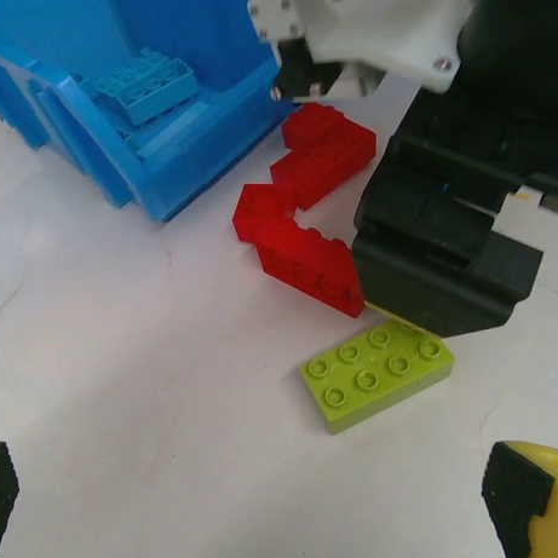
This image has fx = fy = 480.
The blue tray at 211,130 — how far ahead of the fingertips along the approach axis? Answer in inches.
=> about 9.4 in
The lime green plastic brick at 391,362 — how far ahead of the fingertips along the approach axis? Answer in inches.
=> about 4.3 in
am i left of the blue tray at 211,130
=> no
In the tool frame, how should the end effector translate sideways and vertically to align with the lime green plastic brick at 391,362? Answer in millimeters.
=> 67 mm right, then 50 mm down
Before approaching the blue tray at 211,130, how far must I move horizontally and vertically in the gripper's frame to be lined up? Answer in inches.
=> 0.8 in left, then 1.3 in up
